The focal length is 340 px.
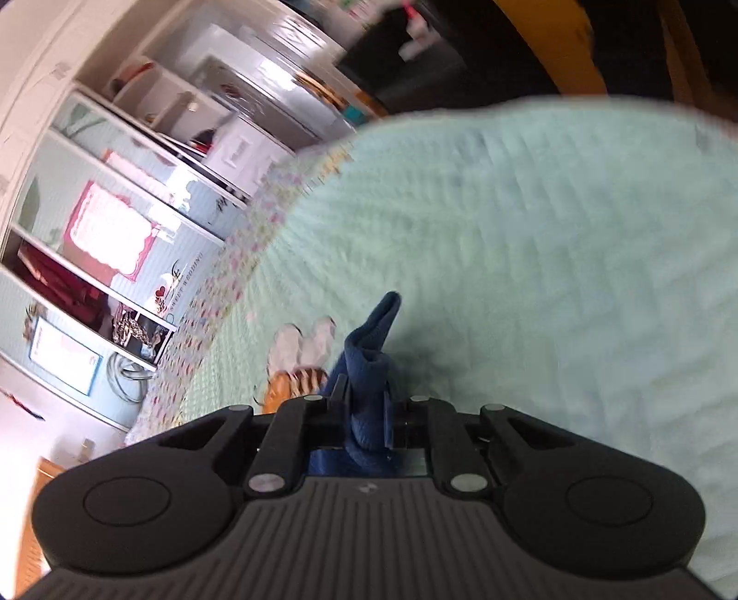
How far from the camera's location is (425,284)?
7.59 inches

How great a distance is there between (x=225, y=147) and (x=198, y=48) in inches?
98.90

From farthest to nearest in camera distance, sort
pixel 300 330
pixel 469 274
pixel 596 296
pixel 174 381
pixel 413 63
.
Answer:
1. pixel 413 63
2. pixel 174 381
3. pixel 300 330
4. pixel 469 274
5. pixel 596 296

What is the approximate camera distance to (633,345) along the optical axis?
90mm

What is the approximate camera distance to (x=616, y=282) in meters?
0.10

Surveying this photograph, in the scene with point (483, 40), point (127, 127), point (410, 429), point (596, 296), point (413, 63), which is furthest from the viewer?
point (127, 127)

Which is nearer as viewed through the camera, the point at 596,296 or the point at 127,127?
the point at 596,296

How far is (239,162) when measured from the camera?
184.0 cm

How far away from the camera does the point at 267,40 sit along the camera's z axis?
2.12 m

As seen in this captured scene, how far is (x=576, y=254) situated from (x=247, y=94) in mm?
4051

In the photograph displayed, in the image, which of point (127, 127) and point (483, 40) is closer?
point (483, 40)

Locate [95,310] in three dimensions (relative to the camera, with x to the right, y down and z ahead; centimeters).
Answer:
(-196.5, 7.1, 187.1)

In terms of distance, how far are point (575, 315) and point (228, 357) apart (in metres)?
0.44

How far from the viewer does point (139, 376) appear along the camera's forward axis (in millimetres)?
1995

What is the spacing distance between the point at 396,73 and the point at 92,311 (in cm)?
238.6

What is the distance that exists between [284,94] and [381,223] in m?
4.08

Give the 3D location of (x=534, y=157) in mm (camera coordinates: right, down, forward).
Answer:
(94, -83, 170)

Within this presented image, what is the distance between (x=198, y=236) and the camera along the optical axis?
1896 millimetres

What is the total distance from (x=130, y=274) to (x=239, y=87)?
2.60 m

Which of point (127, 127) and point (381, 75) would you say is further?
point (127, 127)

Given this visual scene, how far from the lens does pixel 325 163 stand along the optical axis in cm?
49.9

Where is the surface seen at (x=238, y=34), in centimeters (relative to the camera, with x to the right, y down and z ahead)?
(-162.0, -324.0, 302.5)

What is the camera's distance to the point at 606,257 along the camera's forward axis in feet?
0.37
